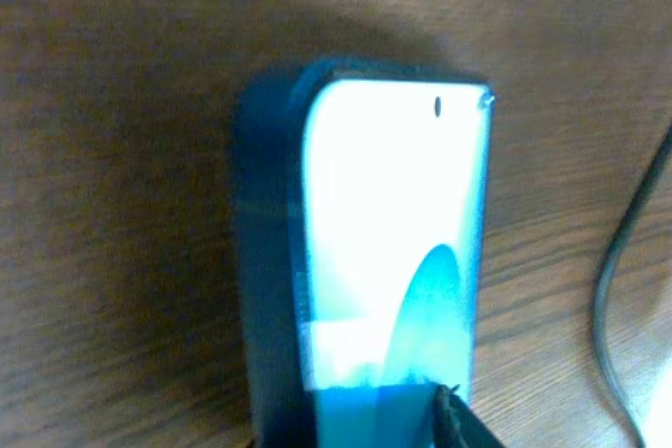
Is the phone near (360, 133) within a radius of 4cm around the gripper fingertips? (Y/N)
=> N
